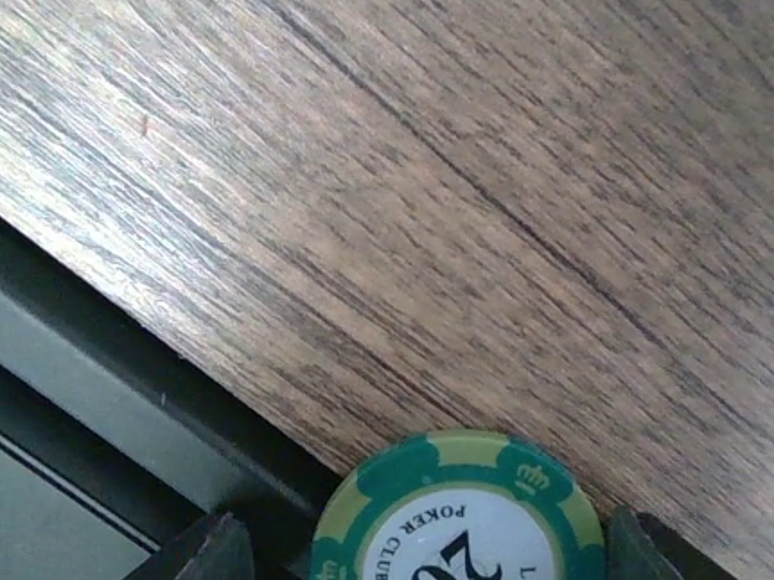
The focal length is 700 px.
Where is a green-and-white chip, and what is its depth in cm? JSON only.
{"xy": [458, 579], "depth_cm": 9.2}
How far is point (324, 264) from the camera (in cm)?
8.6
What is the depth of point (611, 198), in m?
0.084
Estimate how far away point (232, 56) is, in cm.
8.0
